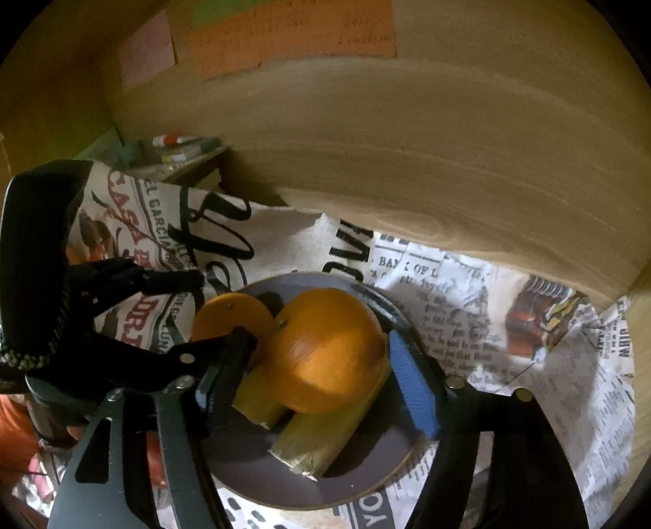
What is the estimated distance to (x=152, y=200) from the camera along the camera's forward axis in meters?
0.183

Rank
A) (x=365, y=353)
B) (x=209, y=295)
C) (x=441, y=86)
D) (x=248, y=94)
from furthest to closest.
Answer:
1. (x=209, y=295)
2. (x=248, y=94)
3. (x=441, y=86)
4. (x=365, y=353)

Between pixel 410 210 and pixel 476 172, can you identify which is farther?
pixel 410 210

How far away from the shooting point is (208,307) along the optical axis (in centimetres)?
17.5

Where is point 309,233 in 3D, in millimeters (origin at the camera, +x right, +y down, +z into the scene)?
(-15, -29, 236)

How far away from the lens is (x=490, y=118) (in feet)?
0.431

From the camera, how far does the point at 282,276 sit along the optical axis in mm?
233

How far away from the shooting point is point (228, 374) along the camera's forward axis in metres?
0.079

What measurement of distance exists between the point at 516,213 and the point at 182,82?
37.1 cm

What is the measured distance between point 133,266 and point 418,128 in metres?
0.241

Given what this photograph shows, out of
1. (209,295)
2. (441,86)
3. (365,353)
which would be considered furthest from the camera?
(209,295)

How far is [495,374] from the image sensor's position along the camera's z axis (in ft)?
0.549

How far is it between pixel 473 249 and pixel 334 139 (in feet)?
0.541

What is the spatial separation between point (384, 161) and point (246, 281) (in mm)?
174

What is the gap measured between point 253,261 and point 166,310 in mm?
113

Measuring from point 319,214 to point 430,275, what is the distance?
12.5 cm

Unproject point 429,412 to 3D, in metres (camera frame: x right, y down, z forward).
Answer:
(0.033, 0.046, 0.064)

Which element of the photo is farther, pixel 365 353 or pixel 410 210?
pixel 410 210

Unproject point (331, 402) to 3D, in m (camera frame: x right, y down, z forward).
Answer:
(0.003, 0.061, 0.100)

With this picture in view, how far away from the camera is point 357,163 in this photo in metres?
0.211

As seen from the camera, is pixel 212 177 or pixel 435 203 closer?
pixel 435 203

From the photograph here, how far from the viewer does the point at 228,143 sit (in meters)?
0.248

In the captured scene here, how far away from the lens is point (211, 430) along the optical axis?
0.191ft
